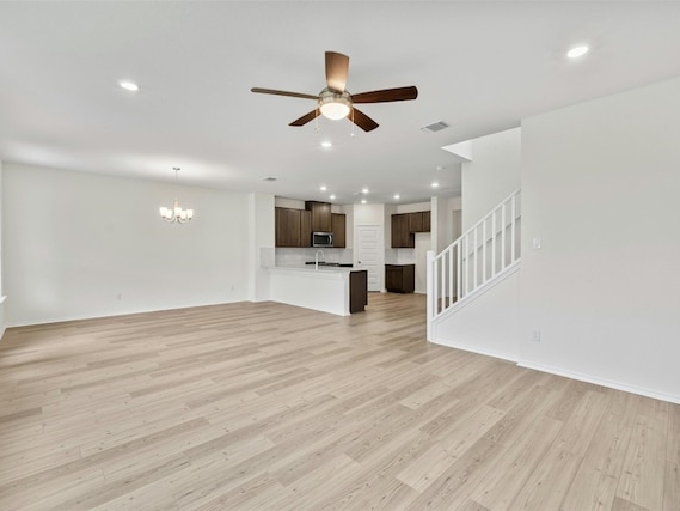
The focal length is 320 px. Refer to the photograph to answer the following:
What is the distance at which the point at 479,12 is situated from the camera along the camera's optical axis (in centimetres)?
192

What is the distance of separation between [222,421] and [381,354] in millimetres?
2077

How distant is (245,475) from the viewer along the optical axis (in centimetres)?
192

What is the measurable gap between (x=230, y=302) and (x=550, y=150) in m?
7.26

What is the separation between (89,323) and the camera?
5.88 metres

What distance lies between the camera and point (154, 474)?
1952 mm

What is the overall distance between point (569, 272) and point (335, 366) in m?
2.69

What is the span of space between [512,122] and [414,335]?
315cm

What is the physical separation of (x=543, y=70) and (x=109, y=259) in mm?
7451

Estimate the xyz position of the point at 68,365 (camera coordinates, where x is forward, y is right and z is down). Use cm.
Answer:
(381, -309, 126)

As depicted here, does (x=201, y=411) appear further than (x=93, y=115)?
No

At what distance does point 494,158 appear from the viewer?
15.9 ft

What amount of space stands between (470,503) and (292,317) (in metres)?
4.92

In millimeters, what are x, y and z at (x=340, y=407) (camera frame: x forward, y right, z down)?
(2709, 7, 1277)

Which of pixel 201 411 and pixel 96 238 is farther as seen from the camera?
pixel 96 238

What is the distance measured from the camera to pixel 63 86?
291cm

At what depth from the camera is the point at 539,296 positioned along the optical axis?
11.3ft

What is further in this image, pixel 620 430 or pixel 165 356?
pixel 165 356

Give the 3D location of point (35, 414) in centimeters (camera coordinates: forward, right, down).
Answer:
(272, -247, 129)

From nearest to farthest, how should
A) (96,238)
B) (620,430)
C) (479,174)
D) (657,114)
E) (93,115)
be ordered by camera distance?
1. (620,430)
2. (657,114)
3. (93,115)
4. (479,174)
5. (96,238)

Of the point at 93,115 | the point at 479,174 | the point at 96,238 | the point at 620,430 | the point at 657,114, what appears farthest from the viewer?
the point at 96,238

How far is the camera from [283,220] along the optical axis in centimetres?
878

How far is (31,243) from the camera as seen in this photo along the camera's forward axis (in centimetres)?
575
